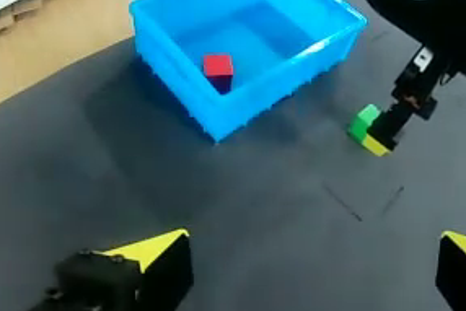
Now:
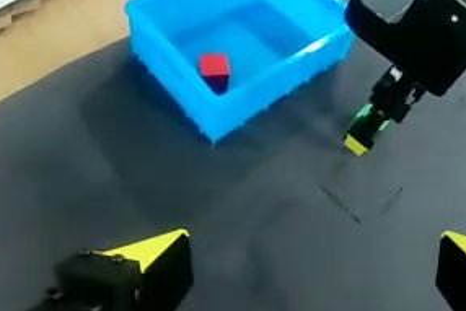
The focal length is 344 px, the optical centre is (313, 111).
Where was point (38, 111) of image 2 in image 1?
[42, 110]
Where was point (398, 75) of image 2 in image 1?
moved
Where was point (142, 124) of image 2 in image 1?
[146, 124]
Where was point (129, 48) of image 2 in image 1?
[133, 48]
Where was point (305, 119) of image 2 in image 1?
[307, 119]
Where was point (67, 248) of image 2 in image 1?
[68, 248]
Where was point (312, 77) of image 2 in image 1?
[313, 77]
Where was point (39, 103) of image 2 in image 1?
[44, 102]
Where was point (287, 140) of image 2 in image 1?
[289, 140]
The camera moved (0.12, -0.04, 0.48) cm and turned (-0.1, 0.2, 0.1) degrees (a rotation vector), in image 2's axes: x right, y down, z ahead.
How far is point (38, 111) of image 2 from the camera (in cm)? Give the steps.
In image 1: (42, 110)
Lens distortion: too large to triangulate
Depth by eye ≈ 27.5 cm
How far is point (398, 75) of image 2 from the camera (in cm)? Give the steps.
In image 1: it moved, so can't triangulate
Depth by eye ≈ 27.3 cm
